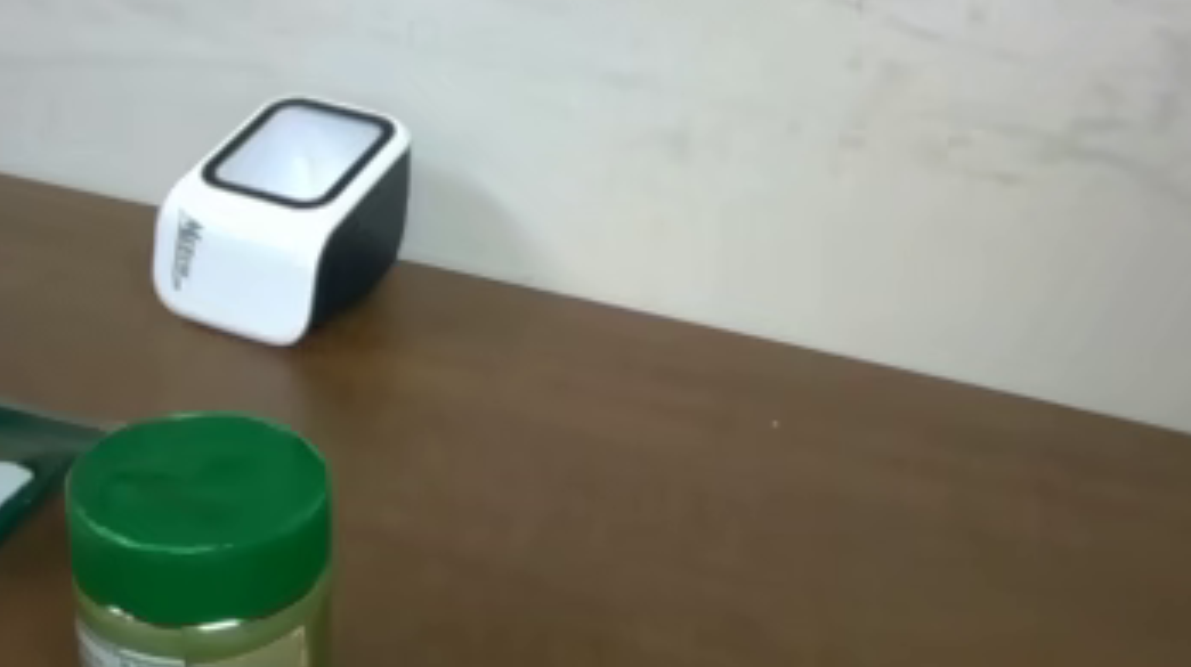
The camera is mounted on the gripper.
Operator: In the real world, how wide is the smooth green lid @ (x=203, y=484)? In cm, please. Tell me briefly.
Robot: About 6.1 cm across.
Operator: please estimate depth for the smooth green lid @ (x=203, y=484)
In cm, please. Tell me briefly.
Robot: The camera is 28.3 cm from the smooth green lid @ (x=203, y=484).
